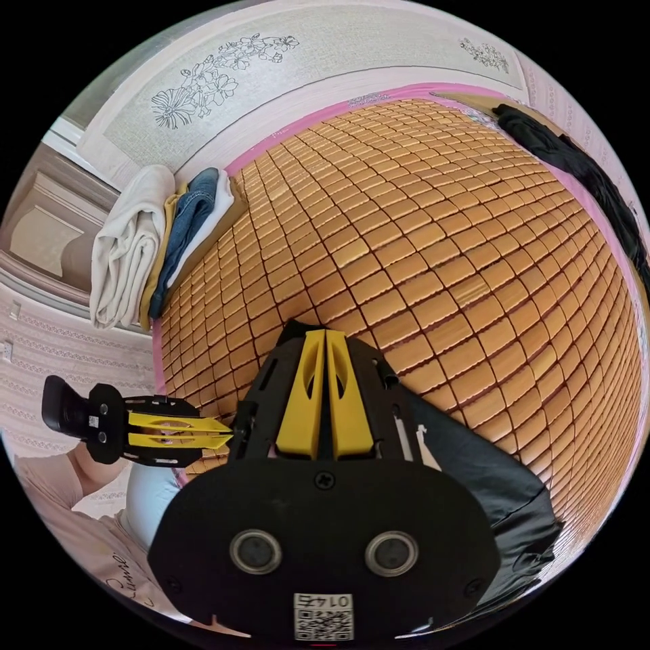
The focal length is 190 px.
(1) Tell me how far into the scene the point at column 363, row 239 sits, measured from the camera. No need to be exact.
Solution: approx. 17 centimetres
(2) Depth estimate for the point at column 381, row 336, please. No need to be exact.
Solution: approx. 15 centimetres
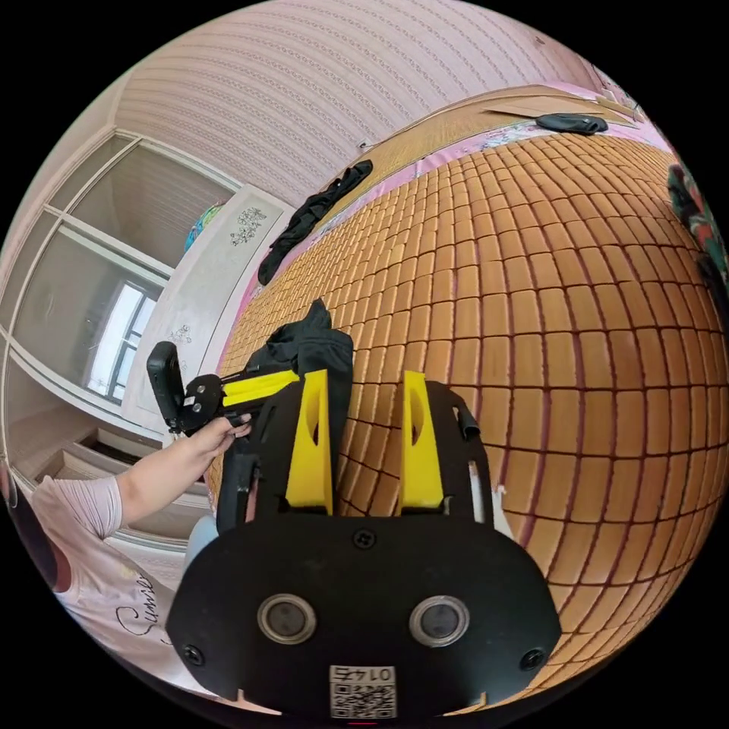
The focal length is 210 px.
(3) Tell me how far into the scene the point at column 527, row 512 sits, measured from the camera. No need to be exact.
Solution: approx. 9 centimetres
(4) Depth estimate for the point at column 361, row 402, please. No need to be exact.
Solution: approx. 21 centimetres
